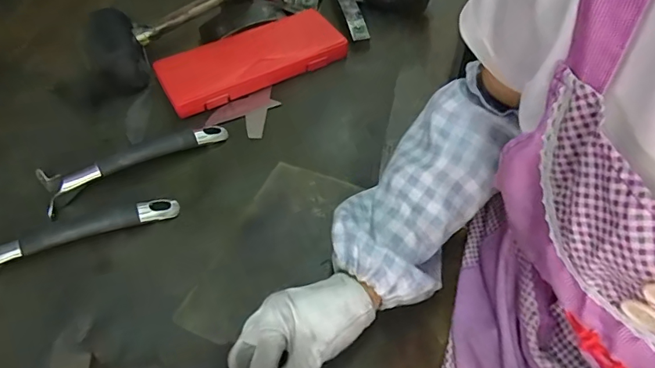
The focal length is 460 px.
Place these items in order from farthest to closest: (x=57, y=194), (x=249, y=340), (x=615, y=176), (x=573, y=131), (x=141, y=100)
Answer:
(x=141, y=100), (x=57, y=194), (x=249, y=340), (x=573, y=131), (x=615, y=176)

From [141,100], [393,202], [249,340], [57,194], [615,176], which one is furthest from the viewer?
[141,100]

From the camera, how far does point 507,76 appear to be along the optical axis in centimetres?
34.7

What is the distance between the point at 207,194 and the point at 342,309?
226 millimetres

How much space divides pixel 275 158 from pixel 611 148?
1.213 ft

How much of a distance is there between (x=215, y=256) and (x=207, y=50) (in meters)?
0.298

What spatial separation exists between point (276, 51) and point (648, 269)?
0.504 metres

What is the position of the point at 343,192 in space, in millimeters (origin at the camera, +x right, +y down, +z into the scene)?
(16, 9, 514)

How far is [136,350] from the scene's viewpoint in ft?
1.326

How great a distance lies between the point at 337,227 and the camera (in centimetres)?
41.1

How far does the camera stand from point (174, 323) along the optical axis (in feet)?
1.376

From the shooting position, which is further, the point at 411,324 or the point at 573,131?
the point at 411,324

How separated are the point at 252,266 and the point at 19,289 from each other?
0.221 meters

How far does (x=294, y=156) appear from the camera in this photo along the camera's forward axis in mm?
540

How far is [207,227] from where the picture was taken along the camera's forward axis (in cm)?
48.2

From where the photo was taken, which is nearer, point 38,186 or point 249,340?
point 249,340

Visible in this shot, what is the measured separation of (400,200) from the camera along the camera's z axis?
0.410 meters

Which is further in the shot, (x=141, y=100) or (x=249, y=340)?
(x=141, y=100)

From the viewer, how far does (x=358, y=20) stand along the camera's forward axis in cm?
67.7

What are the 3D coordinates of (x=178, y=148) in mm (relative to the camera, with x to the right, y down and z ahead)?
(-175, -42, 525)

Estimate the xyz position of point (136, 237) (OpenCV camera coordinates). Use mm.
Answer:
(-197, 55, 463)

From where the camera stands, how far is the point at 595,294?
268 mm

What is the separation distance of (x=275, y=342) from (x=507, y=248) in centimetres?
21.9
